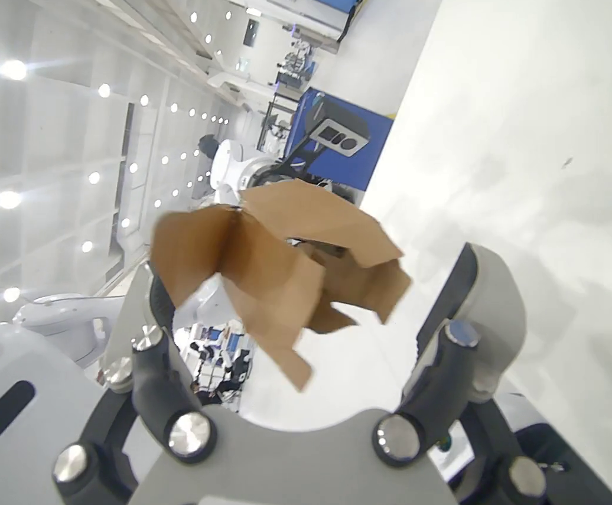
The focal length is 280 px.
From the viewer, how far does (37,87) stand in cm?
344.7

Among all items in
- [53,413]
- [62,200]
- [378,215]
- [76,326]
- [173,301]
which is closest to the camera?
[173,301]

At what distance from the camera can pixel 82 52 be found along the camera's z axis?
12.821 ft

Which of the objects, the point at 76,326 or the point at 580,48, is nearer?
the point at 580,48

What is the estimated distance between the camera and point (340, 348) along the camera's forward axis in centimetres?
227.0

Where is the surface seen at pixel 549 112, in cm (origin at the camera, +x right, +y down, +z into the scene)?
(27.2, -15.5, 31.6)

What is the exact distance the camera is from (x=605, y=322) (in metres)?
0.22

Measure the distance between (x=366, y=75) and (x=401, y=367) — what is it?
3.33 m

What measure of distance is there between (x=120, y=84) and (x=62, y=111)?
132.0 centimetres

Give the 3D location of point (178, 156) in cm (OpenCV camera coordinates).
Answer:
(-292.2, -223.1, 647.5)

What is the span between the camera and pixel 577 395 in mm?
222

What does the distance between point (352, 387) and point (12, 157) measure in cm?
500.9

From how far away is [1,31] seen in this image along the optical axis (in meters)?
2.80

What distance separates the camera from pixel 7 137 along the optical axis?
3.28 meters

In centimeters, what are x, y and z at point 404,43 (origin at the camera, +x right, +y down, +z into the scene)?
(93.8, -193.1, 261.1)

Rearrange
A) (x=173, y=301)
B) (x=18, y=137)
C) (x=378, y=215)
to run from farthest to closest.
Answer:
(x=18, y=137), (x=378, y=215), (x=173, y=301)

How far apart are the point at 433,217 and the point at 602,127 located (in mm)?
219

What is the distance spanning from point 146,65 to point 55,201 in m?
3.15

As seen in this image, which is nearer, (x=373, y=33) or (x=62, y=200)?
(x=373, y=33)

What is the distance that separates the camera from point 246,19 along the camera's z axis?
18.655ft

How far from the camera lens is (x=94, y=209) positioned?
199.11 inches

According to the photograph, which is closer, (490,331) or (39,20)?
(490,331)

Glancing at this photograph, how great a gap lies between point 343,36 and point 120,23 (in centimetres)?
392.4
